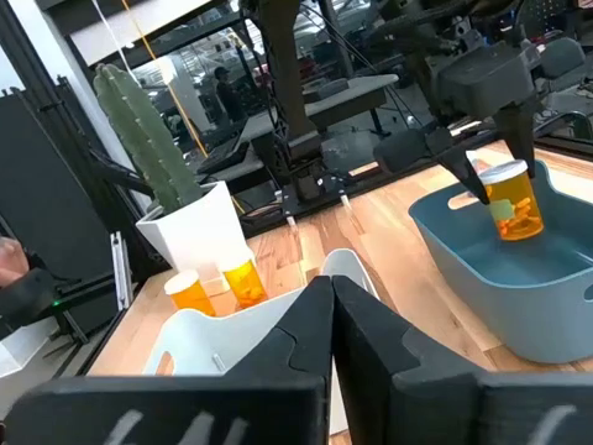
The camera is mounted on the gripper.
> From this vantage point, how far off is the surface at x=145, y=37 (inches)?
133.1 in
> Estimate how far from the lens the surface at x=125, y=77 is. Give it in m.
0.573 m
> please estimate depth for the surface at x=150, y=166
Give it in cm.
59.0 cm
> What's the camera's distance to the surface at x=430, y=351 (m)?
0.064 m
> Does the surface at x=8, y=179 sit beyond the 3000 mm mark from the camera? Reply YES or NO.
NO
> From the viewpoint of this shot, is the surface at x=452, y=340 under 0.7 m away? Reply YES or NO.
YES
